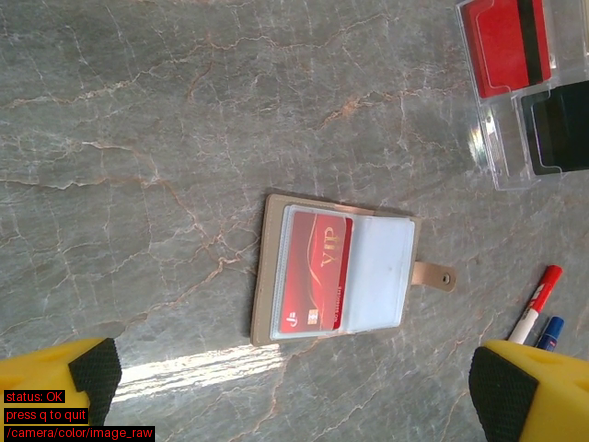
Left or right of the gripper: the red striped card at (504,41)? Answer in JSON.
{"estimate": "right"}
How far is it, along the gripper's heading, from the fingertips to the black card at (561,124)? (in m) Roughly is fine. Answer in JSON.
{"estimate_m": 0.30}
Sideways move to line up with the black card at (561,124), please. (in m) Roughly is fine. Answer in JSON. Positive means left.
{"left_m": -0.26}
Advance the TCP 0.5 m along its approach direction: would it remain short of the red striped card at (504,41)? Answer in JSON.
{"estimate": false}
